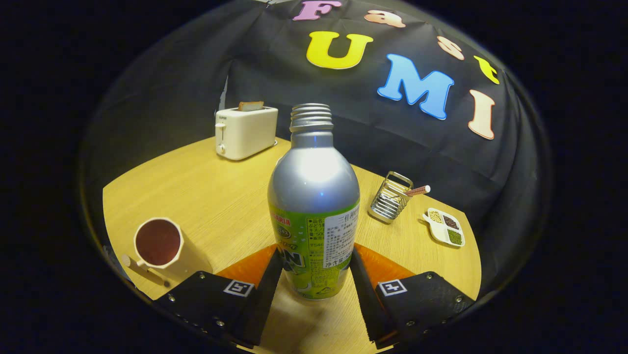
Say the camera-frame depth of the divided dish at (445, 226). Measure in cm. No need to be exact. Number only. 34
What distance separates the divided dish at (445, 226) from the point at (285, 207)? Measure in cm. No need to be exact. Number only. 48
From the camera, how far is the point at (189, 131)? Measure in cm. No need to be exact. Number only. 70
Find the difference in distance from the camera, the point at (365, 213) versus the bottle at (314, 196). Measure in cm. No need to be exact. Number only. 29
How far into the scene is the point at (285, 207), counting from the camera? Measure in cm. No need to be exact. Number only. 8
